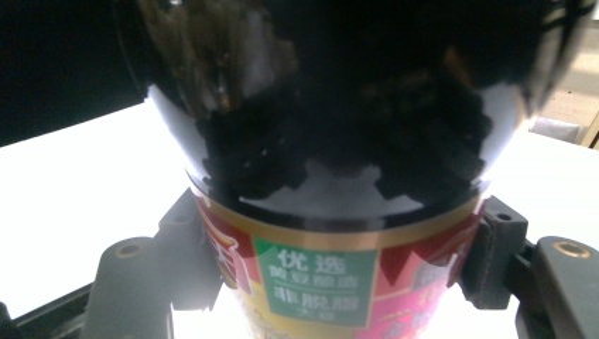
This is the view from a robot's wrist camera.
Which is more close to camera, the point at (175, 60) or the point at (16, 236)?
point at (175, 60)

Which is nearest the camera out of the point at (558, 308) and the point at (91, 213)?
point at (558, 308)

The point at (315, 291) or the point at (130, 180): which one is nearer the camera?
point at (315, 291)

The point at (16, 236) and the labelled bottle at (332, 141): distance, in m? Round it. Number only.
0.29

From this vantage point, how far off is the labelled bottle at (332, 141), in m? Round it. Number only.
0.04

